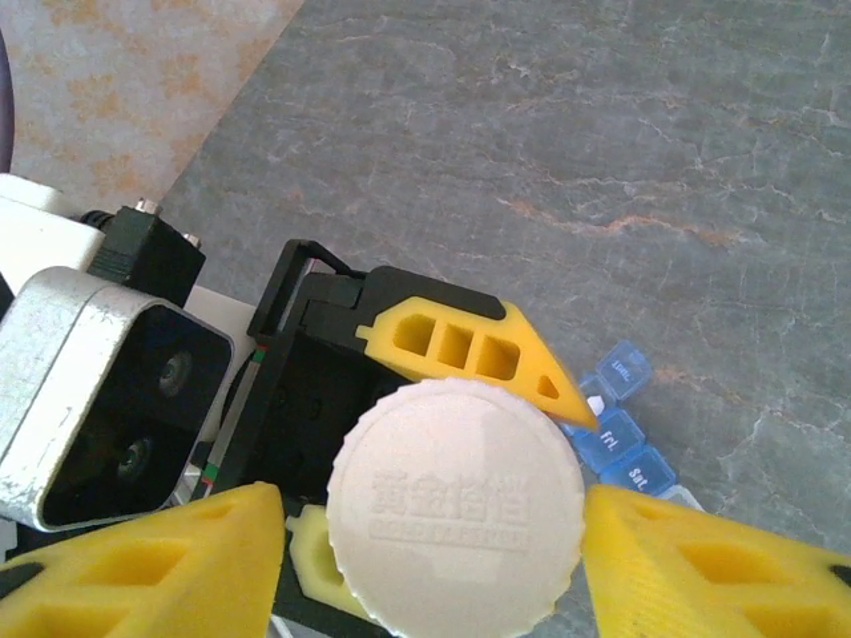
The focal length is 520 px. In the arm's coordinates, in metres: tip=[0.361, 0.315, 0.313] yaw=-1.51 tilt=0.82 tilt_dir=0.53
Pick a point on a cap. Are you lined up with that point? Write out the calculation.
Cap: pixel (456, 491)
Spot straight below the gripper: (432, 510)
Gap right in the picture: about 0.010 m
Gap up in the picture: about 0.004 m
Picture right, in the arm's axes = (cos(yaw), sin(yaw)) = (cos(-1.51), sin(-1.51)) = (0.061, -0.998)
Picture up, in the arm's axes = (-sin(yaw), cos(yaw)) = (0.998, 0.061)
Move = gap right * picture right + gap up * picture up = 0.010 * (0.061, -0.998) + 0.004 * (0.998, 0.061) = (0.005, -0.010) m
Goal = tip + move = (0.361, 0.315) + (0.005, -0.010) = (0.366, 0.305) m
Distance to move = sqrt(0.005^2 + (-0.010)^2) = 0.011 m
Lined up (within 0.02 m)? 0.011 < 0.02, so yes
